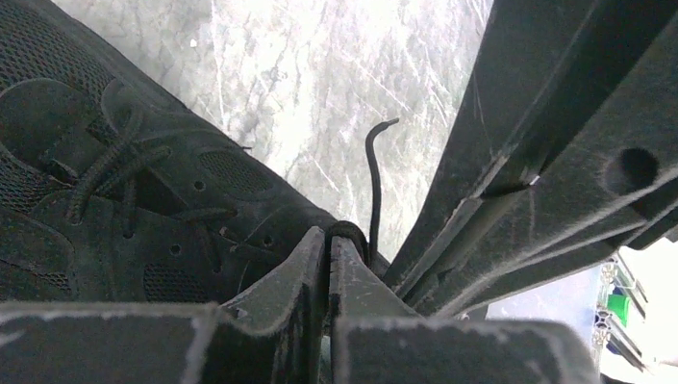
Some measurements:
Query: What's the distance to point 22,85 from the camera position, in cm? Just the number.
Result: 11.8
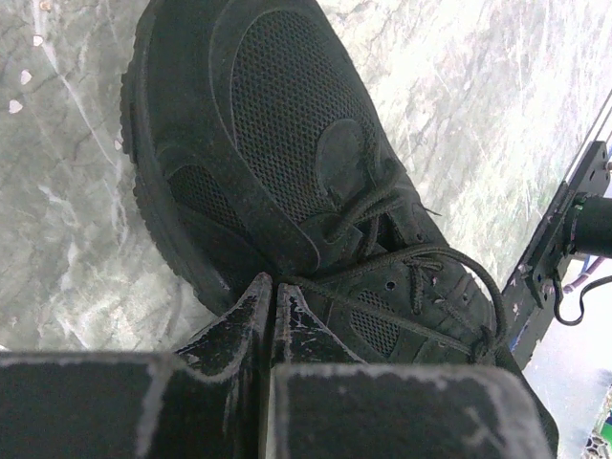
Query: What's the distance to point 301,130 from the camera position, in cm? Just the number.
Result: 13.4
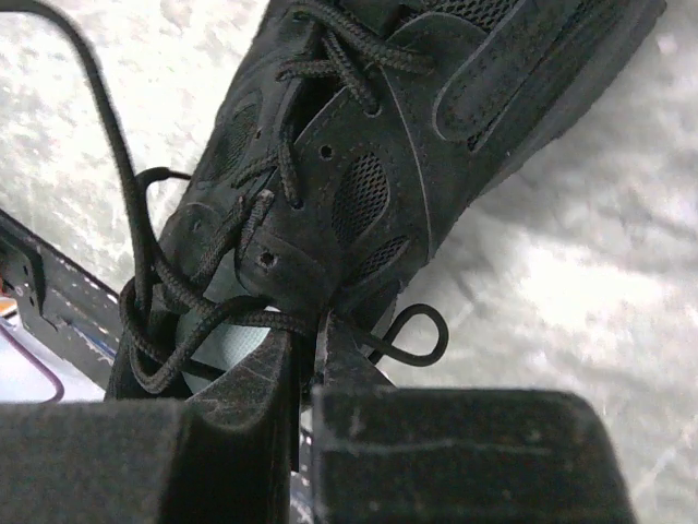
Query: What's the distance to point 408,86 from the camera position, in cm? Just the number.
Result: 12.0
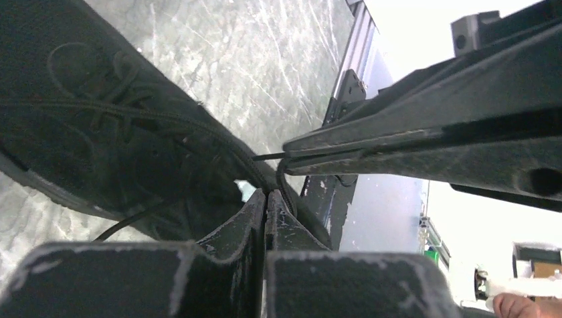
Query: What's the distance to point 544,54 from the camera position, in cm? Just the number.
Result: 6.9
